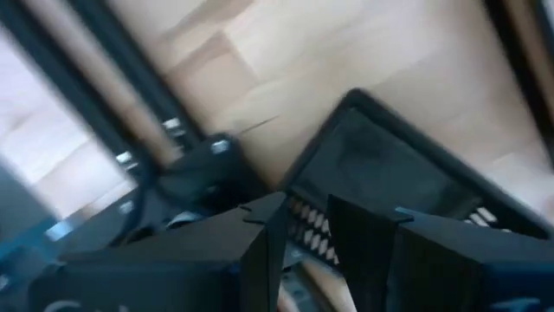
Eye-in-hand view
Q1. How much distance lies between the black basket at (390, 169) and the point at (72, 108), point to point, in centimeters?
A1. Somewhere around 25 cm.

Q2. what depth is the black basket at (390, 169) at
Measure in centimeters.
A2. 18 cm or so.

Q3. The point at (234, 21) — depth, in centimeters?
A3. Depth: 20 cm.

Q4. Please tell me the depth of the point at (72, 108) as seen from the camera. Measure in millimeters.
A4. Close to 225 mm.

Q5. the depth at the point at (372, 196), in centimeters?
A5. The depth is 19 cm.

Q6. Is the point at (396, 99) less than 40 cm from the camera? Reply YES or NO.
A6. YES

